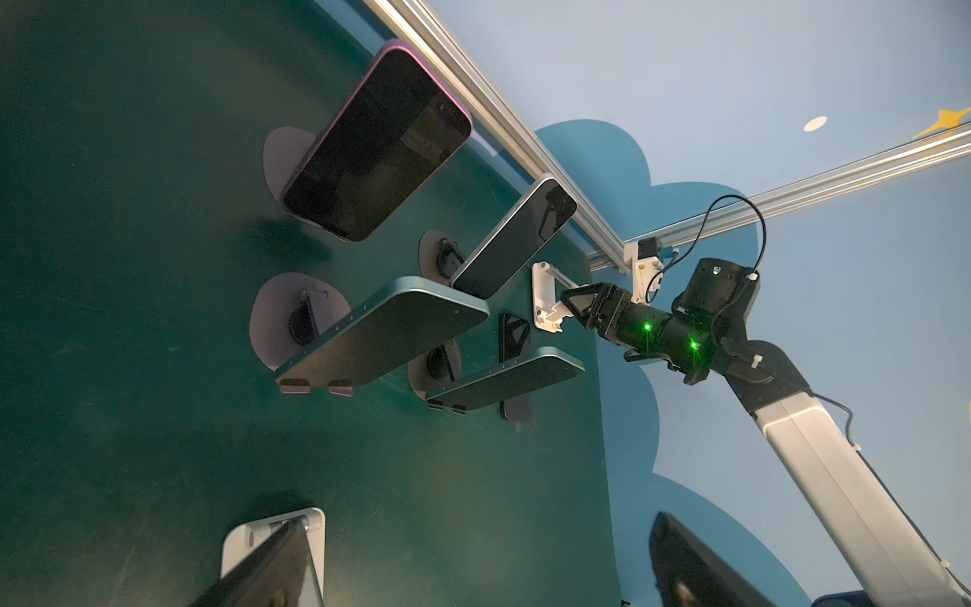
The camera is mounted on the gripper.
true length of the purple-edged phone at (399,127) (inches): 6
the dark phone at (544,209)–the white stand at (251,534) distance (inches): 13
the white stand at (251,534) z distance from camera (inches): 9
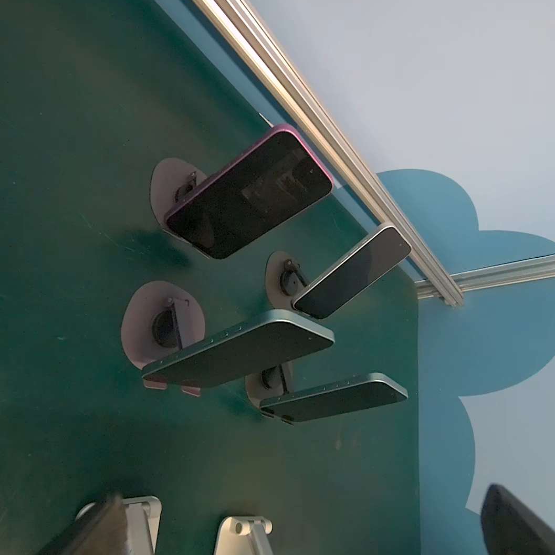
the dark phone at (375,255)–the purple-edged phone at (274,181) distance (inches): 6
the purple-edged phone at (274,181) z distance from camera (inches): 11
